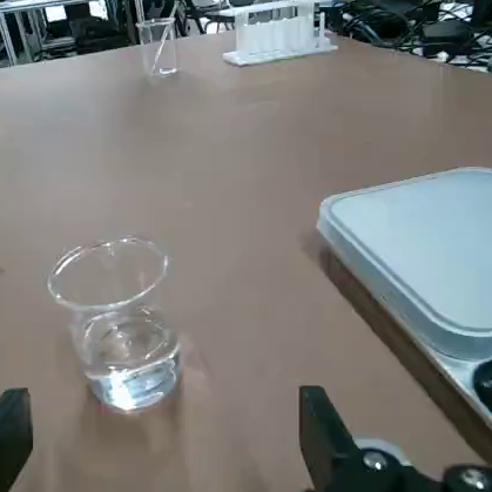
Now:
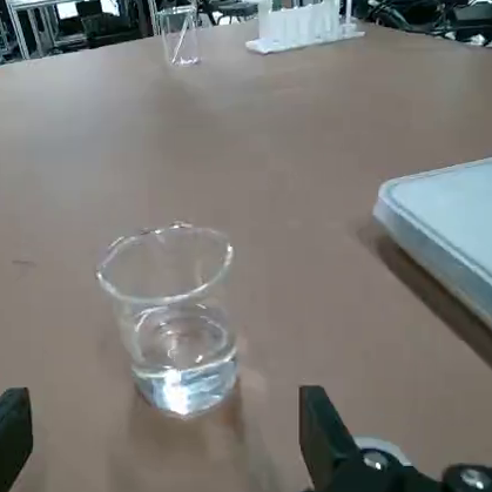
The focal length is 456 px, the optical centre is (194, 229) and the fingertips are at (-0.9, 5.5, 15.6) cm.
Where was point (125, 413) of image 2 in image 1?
[76, 412]
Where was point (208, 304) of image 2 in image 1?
[151, 310]
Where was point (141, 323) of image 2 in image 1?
[90, 329]
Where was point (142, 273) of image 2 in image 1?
[92, 282]
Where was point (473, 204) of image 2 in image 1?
[404, 221]
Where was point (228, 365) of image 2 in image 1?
[169, 365]
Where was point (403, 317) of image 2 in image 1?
[334, 323]
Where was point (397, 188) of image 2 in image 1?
[338, 203]
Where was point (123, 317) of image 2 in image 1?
[74, 324]
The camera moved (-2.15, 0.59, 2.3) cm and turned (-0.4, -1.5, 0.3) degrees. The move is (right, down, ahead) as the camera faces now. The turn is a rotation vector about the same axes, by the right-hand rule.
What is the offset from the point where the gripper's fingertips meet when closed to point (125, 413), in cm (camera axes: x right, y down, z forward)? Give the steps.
Match in image 1: (76, 412)
Lens distortion: small
With the camera's turn undone = (76, 412) rotated by (0.4, 1.5, -0.3) degrees = (90, 408)
Shift in x = 90 - 125 = -35 px
Pixels from centre = 90 - 194 = -104 px
Depth = (focal length · move right - pixels from centre · move ahead) / shift = (456 · (-2.15) - (-104) · 2.3) / (-35) = (-980.4 - (-239.2)) / (-35) = -741.2 / (-35) = 21.2 cm
Right of the camera = (x - centre x) · depth / focal length = (125 - 194) · 21.2 / 456 = -3.2 cm
Down from the camera = (y - centre y) · depth / focal length = (413 - 229) · 21.2 / 456 = 8.6 cm
Offset = (right, down, depth) - fingertips = (-3.2, 8.6, 21.2) - (-0.9, 5.5, 15.6) = (-2.3, 3.1, 5.6) cm
Between the fingers? no
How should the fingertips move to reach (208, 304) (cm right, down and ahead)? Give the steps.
Match in image 1: (151, 310)
Lens distortion: small
With the camera's turn undone = (151, 310) rotated by (0.4, 1.5, -0.3) degrees = (163, 307)
Shift in x = 163 - 208 = -45 px
Pixels from centre = 163 - 194 = -31 px
Depth = (focal length · move right - pixels from centre · move ahead) / shift = (456 · (-2.15) - (-31) · 2.3) / (-45) = (-980.4 - (-71.3)) / (-45) = -909.1 / (-45) = 20.2 cm
Right of the camera = (x - centre x) · depth / focal length = (208 - 194) · 20.2 / 456 = 0.6 cm
Down from the camera = (y - centre y) · depth / focal length = (304 - 229) · 20.2 / 456 = 3.3 cm
Offset = (right, down, depth) - fingertips = (0.6, 3.3, 20.2) - (-0.9, 5.5, 15.6) = (1.5, -2.2, 4.6) cm
Between the fingers? no
